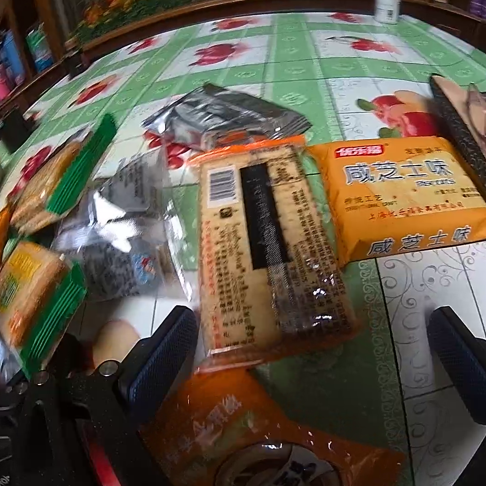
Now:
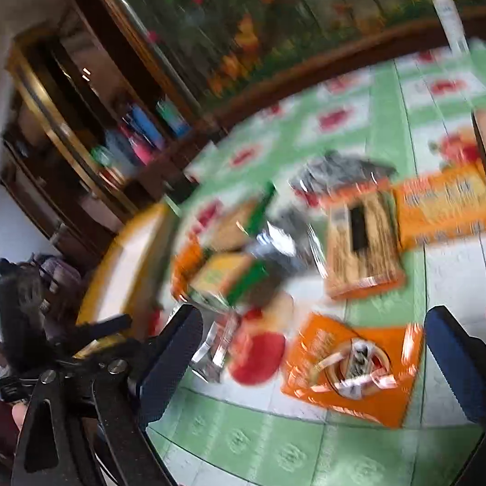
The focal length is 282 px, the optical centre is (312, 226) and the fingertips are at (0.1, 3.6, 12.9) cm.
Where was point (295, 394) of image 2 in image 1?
out of view
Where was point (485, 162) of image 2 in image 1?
[461, 141]
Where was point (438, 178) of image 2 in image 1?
[392, 148]
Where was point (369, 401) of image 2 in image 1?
out of view
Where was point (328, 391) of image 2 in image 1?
out of view
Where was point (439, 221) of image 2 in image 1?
[410, 218]
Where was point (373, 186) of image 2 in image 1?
[282, 142]
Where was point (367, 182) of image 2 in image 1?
[270, 135]
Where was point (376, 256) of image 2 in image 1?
[303, 270]
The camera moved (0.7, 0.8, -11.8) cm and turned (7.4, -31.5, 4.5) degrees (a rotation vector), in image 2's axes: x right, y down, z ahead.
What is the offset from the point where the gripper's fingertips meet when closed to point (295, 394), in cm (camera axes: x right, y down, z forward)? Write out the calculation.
Match in image 1: out of view, so can't triangulate
Estimated depth ≈ 16.9 cm
Right of the camera ≈ -1.2 cm
Down from the camera ≈ 11.6 cm
Offset = (right, down, depth) - fingertips = (-1.2, 11.6, 16.9) - (0.1, 3.6, 12.9) = (-1.3, 8.0, 4.0) cm
Between the fingers? no
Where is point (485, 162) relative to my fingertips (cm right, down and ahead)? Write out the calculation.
Match in image 1: (461, 141)
Lens distortion: large, but it has little effect on this depth
Without the rotation = (461, 141) rotated by (-7.4, 31.5, -4.5) degrees = (753, 109)
Disparity in x = 753 - 485 = 268 px
Pixels from centre = 753 - 312 = 441 px
Depth = (focal length * move right - pixels from centre * move ahead) / disparity = (282 * 0.7 - 441 * (-11.8)) / 268 = (197.4 - (-5203.8)) / 268 = 5401.2 / 268 = 20.2 cm
Right of the camera ≈ 14.8 cm
Down from the camera ≈ -5.4 cm
Offset = (right, down, depth) - fingertips = (14.8, -5.4, 20.2) - (0.1, 3.6, 12.9) = (14.7, -9.0, 7.3) cm
Between the fingers? no
